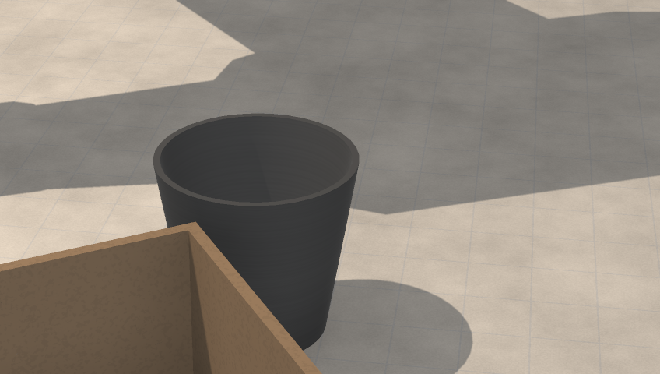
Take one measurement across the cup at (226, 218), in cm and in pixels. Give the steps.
Actual size ~ 7.9 cm
Opposite edges: (163, 205), (343, 242)
Size in the image = sqrt((343 - 163)**2 + (242 - 205)**2) = 184 px
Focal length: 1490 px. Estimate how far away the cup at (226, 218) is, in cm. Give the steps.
Distance = focal length * actual size / size in the image = 1490 * 7.9 / 184 = 64.0 cm
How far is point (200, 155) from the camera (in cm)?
66.8
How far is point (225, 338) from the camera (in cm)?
58.2
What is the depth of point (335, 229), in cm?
62.9
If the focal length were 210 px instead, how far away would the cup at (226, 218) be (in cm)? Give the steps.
Distance = focal length * actual size / size in the image = 210 * 7.9 / 184 = 9.0 cm
